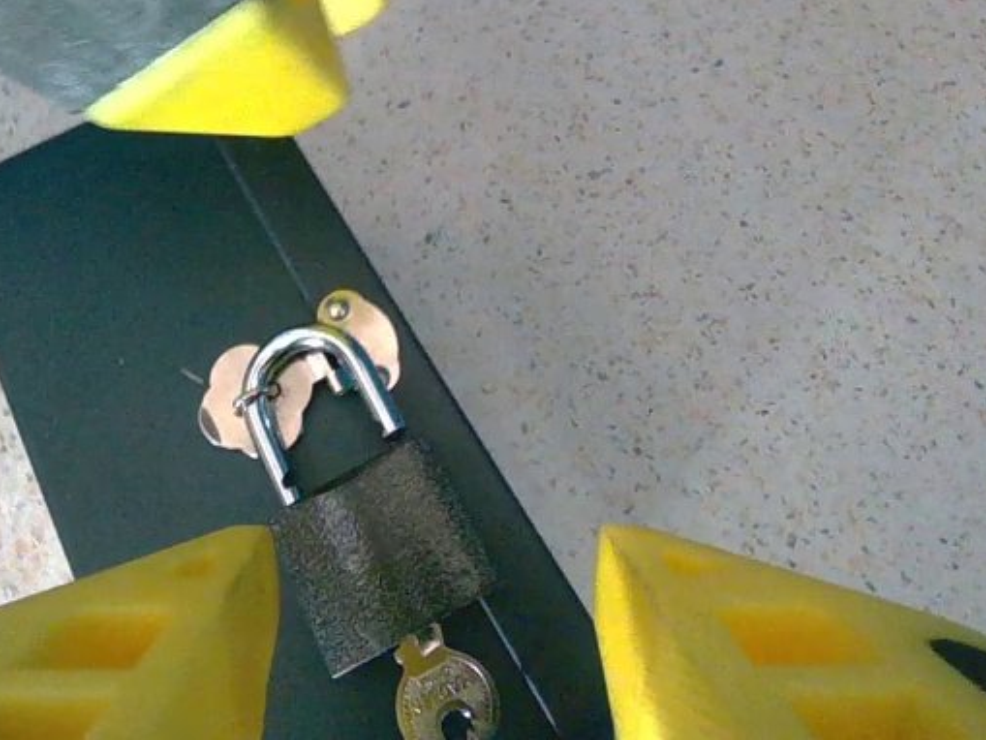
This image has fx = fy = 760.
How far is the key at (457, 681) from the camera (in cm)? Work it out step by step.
True span ≈ 1.5 cm
Edge pixels: (400, 681), (493, 681)
Span in pixels = 493 - 400 = 93 px
Distance = focal length · true span / span in pixels = 760 · 1.5 / 93 = 12.3 cm
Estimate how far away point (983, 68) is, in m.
0.338
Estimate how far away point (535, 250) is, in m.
0.300
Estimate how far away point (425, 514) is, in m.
0.128
